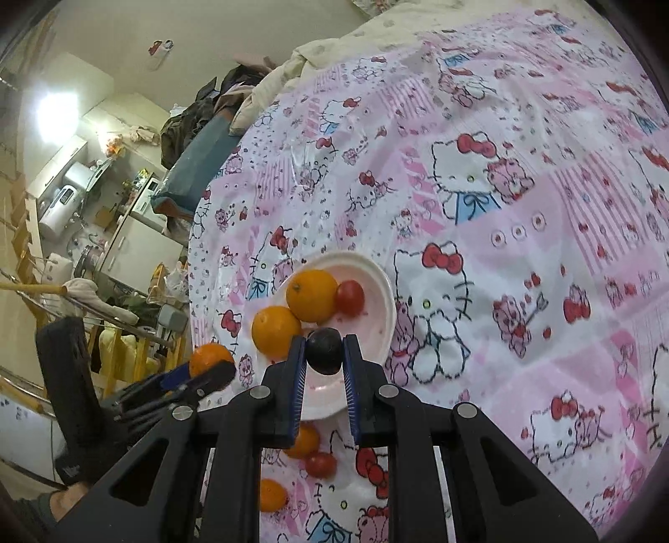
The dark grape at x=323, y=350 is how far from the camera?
11.4 centimetres
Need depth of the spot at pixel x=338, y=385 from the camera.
25.1 centimetres
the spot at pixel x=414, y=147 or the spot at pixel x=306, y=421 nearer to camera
the spot at pixel x=306, y=421
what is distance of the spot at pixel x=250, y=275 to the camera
42.8 centimetres
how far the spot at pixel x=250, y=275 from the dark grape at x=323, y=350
33.9 centimetres
